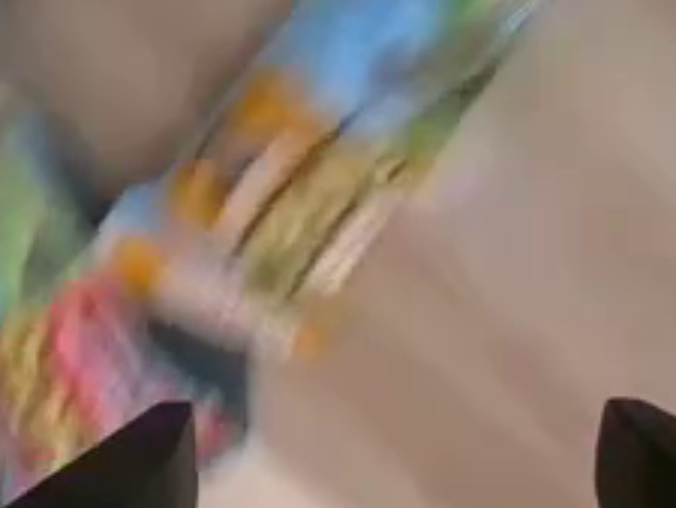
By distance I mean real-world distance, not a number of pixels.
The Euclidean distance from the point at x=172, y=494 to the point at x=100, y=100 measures 9 centimetres.
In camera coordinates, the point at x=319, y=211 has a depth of 15 centimetres.
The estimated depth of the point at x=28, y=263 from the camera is 15 centimetres.
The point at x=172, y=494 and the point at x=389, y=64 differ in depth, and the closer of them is the point at x=172, y=494.
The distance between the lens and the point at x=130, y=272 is 16 centimetres.
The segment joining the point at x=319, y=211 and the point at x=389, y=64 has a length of 3 centimetres.
